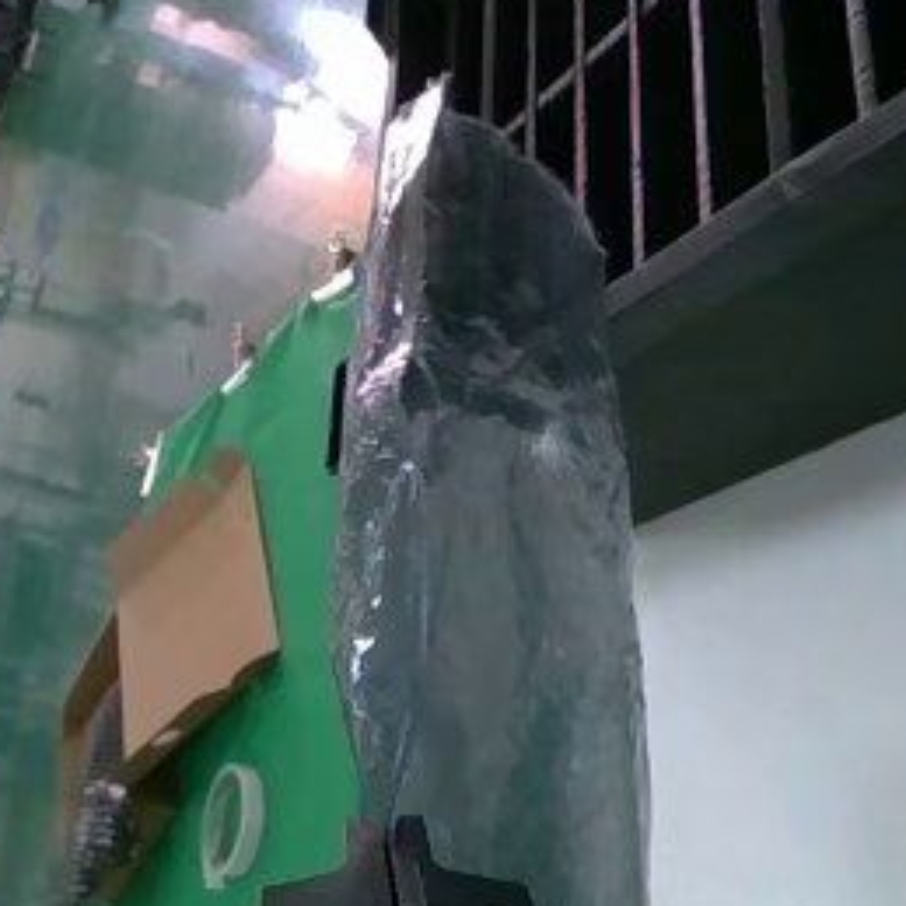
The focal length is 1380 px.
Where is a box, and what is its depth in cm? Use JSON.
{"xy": [190, 631], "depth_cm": 120.5}
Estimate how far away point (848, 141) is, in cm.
41.2
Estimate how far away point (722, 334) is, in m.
0.508
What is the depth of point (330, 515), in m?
1.090
